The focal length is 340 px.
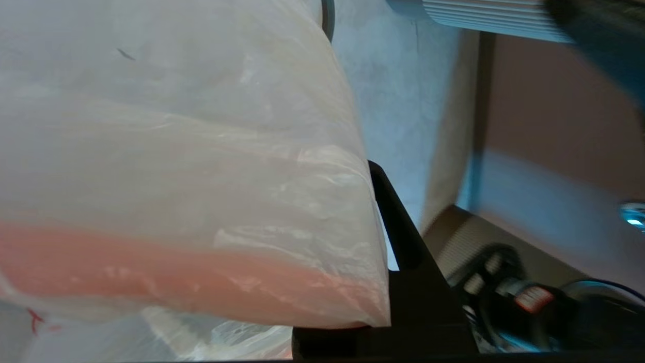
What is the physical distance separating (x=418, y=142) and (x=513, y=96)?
1.054 feet

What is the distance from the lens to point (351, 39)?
2.284ft

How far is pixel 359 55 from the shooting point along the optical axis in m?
0.727

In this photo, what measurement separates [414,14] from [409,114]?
0.269 m

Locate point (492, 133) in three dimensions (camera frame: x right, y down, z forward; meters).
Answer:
(0.577, -0.162, 1.136)

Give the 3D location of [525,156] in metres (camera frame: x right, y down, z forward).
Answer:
(0.657, -0.080, 1.084)

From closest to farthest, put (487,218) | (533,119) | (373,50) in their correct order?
(373,50)
(533,119)
(487,218)

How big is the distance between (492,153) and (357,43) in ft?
2.411

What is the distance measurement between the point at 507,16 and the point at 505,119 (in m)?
0.614

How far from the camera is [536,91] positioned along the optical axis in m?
0.931

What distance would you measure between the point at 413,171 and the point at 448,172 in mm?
217

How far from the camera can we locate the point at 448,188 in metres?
1.232

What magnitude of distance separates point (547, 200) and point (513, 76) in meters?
0.442

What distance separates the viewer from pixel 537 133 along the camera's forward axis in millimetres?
1000

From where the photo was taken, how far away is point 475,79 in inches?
41.66

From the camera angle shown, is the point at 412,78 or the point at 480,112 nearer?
the point at 412,78

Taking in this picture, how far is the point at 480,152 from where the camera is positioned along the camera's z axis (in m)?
1.221

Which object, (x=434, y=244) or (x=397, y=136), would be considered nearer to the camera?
(x=397, y=136)

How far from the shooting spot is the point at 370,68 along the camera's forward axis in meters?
0.762

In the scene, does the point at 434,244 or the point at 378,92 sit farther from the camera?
the point at 434,244

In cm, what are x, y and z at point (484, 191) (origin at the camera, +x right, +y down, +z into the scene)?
(63.5, 3.9, 131.5)

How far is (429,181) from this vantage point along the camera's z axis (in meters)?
1.125

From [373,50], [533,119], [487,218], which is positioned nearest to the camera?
[373,50]
